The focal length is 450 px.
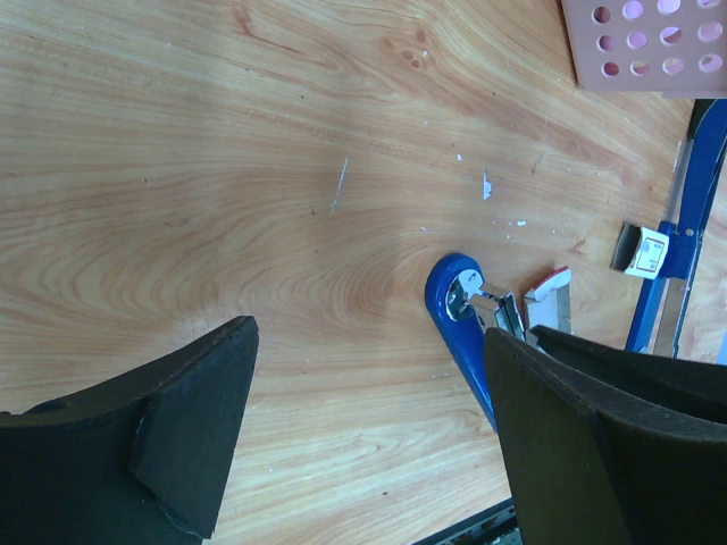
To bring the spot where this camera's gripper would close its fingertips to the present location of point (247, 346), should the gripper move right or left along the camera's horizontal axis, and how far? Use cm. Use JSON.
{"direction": "left", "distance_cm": 3.8}

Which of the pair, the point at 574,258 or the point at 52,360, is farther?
the point at 574,258

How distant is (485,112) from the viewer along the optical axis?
0.222 metres

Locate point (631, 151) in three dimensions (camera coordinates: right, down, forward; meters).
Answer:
(0.193, -0.093, 0.326)

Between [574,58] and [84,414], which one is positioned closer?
[84,414]

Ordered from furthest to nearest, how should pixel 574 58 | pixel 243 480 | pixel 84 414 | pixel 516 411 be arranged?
1. pixel 574 58
2. pixel 243 480
3. pixel 516 411
4. pixel 84 414

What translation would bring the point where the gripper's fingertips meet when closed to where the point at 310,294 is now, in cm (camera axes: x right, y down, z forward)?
(-2.4, -1.1, 3.7)

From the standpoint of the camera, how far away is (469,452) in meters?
0.295

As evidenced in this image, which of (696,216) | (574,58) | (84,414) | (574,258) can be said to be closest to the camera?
(84,414)

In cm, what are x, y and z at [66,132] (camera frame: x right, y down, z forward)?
(-8.5, -4.0, 12.2)

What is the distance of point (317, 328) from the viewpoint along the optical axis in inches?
7.58

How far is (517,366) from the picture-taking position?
0.114m

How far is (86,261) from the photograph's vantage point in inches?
5.24

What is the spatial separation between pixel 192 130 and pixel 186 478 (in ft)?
0.340

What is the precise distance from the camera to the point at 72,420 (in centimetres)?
6.0

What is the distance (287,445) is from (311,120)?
0.458ft

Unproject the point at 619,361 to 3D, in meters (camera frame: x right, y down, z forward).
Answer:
(0.099, 0.034, 0.175)

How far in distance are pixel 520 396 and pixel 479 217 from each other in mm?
144

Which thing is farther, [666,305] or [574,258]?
[666,305]

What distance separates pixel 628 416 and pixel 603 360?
0.388 ft

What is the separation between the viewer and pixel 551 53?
0.241 meters

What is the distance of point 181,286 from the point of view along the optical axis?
0.152 m

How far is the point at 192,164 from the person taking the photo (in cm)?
14.5

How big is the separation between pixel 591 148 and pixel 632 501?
0.911 feet

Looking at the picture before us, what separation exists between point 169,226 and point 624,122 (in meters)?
0.309

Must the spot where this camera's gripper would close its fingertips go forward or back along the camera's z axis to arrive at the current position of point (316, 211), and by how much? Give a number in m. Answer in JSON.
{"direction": "forward", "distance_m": 0.028}

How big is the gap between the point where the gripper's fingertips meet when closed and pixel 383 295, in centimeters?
6.3
